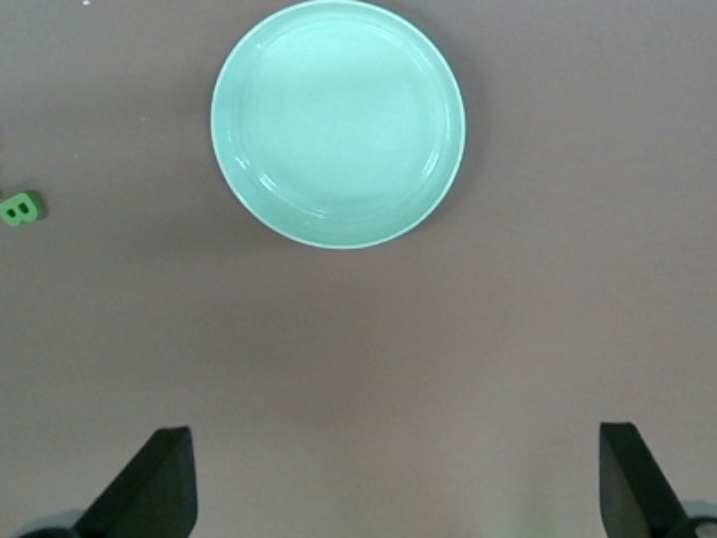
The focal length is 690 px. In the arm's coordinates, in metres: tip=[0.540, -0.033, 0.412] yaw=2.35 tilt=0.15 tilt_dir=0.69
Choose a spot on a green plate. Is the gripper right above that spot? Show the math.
Green plate: at (338, 121)
Where the gripper would land: (429, 131)
Gap right in the picture: about -0.074 m
Gap up in the picture: about 0.008 m
Picture right, in the arm's axes = (cos(yaw), sin(yaw)) = (cos(2.35), sin(2.35)) = (-0.703, 0.711)
Picture up, in the arm's axes = (-sin(yaw), cos(yaw)) = (-0.711, -0.703)
Move = gap right * picture right + gap up * picture up = -0.074 * (-0.703, 0.711) + 0.008 * (-0.711, -0.703) = (0.046, -0.058) m
New position = tip + move = (0.540, -0.033) + (0.046, -0.058) = (0.586, -0.091) m
Length of the move = sqrt(0.046^2 + (-0.058)^2) = 0.074 m
Lined up (within 0.02 m)? 0.074 >= 0.02, so no
